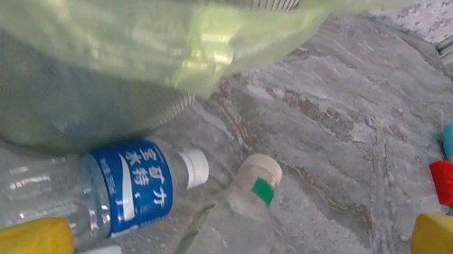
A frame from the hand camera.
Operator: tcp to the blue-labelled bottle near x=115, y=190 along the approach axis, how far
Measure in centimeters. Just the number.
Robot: 11.1
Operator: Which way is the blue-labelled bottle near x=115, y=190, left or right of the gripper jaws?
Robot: left
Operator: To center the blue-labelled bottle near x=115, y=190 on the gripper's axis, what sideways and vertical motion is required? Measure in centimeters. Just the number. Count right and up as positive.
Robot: [-8.0, -7.7]
